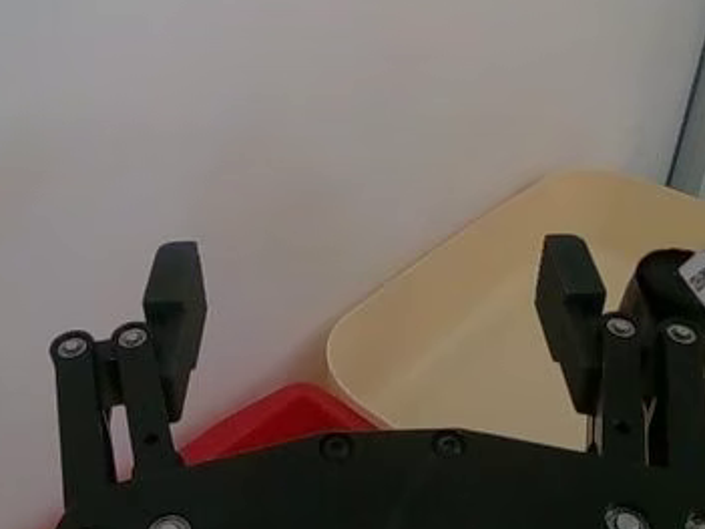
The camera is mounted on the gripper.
Operator: When you look at this picture and think about how far things are from the camera, which would you say is nearer, point (354, 346) or point (105, 182)?
[A] point (354, 346) [B] point (105, 182)
Robot: B
Operator: Depth to point (77, 15), please.
[A] 11 inches [B] 2 inches [C] 1 inch [D] 5 inches
Robot: A
Operator: Along the viewing direction, how far away is point (21, 39)?
[A] 5 inches [B] 21 inches [C] 2 inches [D] 10 inches
Robot: D
